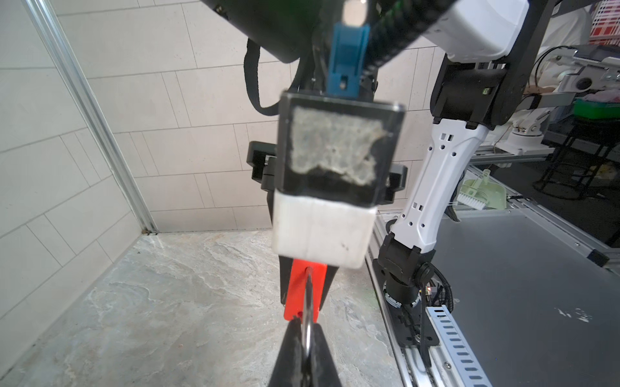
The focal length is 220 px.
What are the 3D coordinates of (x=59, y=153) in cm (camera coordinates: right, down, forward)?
(-58.9, -12.0, 53.4)

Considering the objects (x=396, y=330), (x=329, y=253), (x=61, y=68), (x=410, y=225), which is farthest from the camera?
(x=61, y=68)

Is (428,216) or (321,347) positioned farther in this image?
(428,216)

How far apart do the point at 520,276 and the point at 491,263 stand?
5.2 centimetres

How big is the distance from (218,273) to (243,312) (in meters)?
0.143

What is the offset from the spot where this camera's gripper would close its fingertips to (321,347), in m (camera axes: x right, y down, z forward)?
(0.009, -0.005, -0.020)

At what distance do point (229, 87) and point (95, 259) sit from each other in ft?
1.905

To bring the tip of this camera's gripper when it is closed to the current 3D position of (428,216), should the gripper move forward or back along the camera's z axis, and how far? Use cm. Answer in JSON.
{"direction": "forward", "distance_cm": 25.2}

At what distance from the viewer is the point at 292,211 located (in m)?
0.063

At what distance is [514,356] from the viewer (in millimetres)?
365

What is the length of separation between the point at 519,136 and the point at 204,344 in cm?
141.7

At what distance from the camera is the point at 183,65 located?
0.555 meters

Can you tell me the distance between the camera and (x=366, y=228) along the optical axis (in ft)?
0.202

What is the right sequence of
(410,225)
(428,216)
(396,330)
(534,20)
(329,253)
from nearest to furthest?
1. (329,253)
2. (534,20)
3. (428,216)
4. (410,225)
5. (396,330)

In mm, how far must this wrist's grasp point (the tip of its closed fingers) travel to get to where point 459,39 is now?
287

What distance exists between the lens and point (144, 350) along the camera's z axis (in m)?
0.425

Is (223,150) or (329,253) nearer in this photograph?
(329,253)

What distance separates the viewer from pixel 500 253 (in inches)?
21.52

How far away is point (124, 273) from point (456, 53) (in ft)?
2.684

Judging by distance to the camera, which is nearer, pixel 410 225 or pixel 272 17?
pixel 272 17

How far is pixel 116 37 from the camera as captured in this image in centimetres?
52.8

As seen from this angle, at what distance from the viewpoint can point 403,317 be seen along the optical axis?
1.391 ft

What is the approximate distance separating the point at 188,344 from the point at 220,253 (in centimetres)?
24.3

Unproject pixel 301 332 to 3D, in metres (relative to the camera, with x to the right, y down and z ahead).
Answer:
(0.001, 0.047, 0.085)

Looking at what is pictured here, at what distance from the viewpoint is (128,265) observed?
2.051 feet

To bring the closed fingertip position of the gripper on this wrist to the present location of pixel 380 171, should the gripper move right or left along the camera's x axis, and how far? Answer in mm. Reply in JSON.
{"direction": "right", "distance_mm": 21}

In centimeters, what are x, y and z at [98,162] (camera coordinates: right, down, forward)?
(-57.9, -11.8, 62.5)
